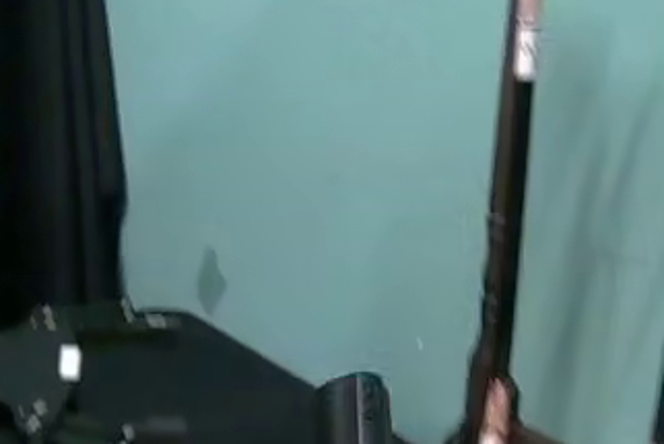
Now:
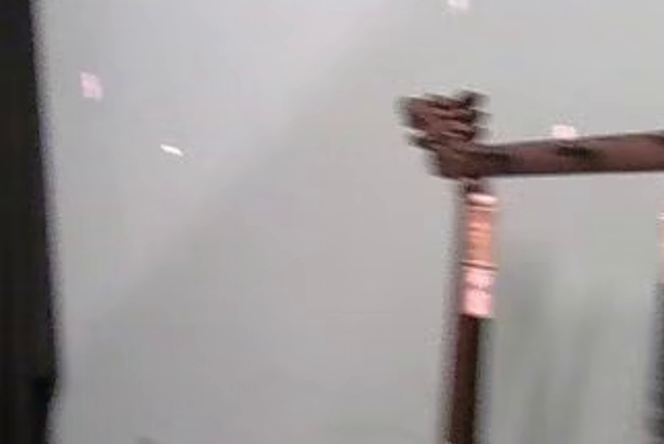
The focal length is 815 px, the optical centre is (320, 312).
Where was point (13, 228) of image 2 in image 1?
[70, 46]
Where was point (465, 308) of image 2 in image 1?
[513, 70]
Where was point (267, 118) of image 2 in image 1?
out of view
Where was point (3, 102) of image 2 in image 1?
out of view
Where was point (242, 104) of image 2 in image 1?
out of view
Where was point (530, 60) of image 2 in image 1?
out of view
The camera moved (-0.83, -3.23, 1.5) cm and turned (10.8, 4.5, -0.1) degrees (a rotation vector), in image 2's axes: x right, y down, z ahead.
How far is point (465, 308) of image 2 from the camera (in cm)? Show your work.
Match in image 1: (513, 70)
Lens distortion: small
Without the rotation = (513, 70) rotated by (-10.8, -4.5, 0.1) degrees = (441, 233)
Shift in y = 233 - 308 = -75 px
Pixels from centre = 233 - 312 = -79 px
Depth = (focal length * move down - pixels from centre * move ahead) / shift = (815 * (-3.23) - (-79) * 1.5) / (-75) = (-2632.45 - (-118.5)) / (-75) = -2513.95 / (-75) = 33.5 cm
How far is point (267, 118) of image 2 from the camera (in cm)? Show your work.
Match in image 1: out of view, so can't triangulate
Depth by eye ≈ 62.9 cm
